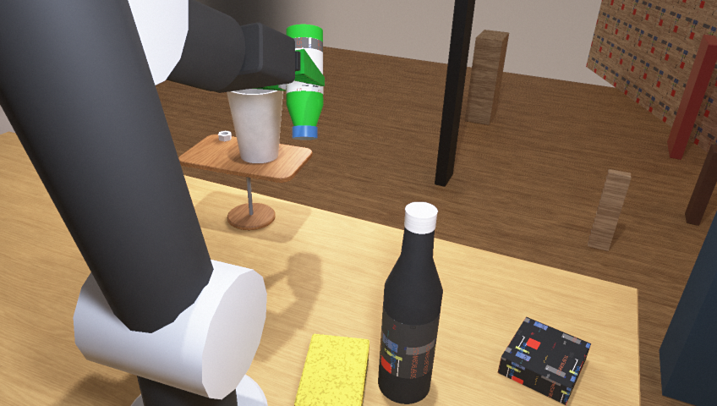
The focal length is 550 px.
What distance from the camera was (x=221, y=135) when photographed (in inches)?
35.73

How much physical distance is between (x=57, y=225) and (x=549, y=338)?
76.5cm

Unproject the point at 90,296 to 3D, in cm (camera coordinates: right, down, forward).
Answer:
(-21.4, 7.4, 43.8)

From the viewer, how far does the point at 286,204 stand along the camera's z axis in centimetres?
97.3

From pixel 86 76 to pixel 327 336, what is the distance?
43.7 centimetres

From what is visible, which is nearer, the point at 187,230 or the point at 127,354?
the point at 187,230

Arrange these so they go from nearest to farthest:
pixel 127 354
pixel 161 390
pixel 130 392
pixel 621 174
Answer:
1. pixel 127 354
2. pixel 161 390
3. pixel 130 392
4. pixel 621 174

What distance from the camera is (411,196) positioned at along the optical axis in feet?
9.595

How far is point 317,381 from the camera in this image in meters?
0.587

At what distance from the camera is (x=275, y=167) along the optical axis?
0.832 meters

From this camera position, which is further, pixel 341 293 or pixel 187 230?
pixel 341 293

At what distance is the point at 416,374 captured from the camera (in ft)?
1.912

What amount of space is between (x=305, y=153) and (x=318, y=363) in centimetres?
37.5

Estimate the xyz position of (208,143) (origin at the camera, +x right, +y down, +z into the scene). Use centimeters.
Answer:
(-24.7, -9.8, 90.3)

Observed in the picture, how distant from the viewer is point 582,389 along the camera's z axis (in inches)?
24.79

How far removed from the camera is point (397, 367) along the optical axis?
1.902 feet

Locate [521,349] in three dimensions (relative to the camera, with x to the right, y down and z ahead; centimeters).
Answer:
(19.1, 17.2, 64.3)

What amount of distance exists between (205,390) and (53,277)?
47.5 centimetres

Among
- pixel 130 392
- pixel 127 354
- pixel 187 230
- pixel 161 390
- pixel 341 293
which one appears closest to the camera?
pixel 187 230

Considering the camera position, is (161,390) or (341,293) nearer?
(161,390)

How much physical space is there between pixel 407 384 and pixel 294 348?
155 mm

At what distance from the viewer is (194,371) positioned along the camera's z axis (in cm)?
41.5

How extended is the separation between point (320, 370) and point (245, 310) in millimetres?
171
